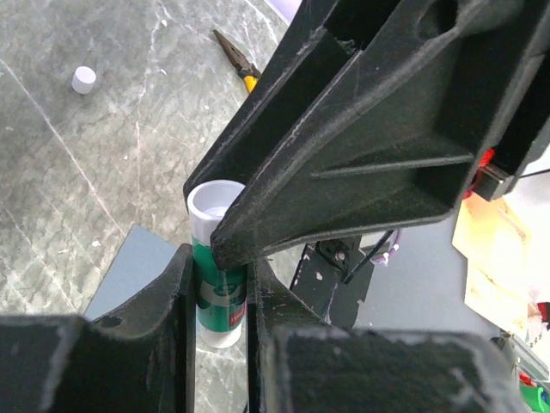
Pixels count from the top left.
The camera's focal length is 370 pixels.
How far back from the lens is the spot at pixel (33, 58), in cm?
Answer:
34.9 cm
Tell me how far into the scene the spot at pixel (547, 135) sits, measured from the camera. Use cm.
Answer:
11.4 cm
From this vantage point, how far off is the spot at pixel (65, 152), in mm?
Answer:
345 mm
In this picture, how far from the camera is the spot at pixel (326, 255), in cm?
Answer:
51.7 cm
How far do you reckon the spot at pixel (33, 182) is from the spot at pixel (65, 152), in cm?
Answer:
4.3 cm
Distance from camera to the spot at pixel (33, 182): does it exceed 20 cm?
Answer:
yes
